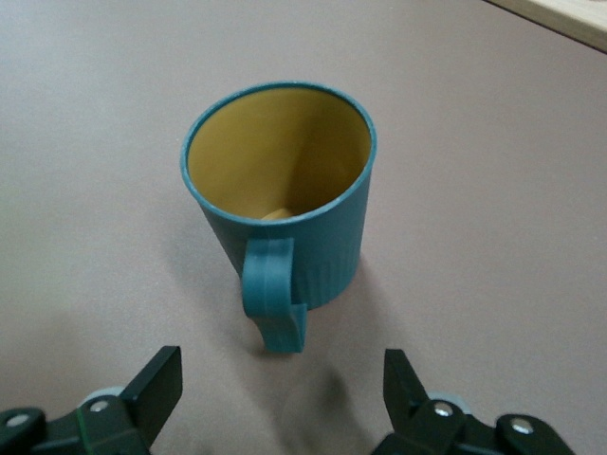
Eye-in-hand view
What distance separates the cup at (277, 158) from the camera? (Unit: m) 0.206 meters
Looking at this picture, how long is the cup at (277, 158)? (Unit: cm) 11.6 centimeters
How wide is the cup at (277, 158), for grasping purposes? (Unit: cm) 6.8 centimeters
